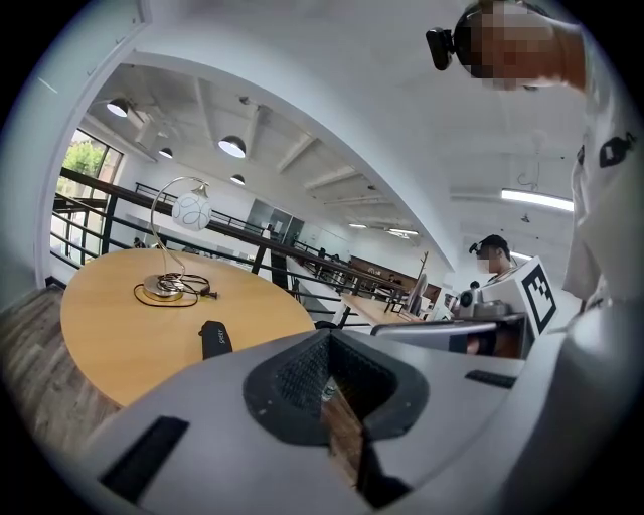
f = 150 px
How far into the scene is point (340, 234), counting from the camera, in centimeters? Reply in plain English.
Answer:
Point (340, 234) appears at a camera distance of 672.9 cm.
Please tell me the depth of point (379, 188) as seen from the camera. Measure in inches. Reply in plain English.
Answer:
The distance between the lens and point (379, 188) is 76.3 in.
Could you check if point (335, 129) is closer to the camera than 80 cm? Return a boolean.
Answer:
False
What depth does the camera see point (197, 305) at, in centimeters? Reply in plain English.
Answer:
Looking through the camera, point (197, 305) is about 42.9 cm away.
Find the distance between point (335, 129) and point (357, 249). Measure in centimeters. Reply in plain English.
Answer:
Between point (335, 129) and point (357, 249), the distance is 573.4 cm.
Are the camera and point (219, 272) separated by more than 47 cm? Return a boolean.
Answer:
True
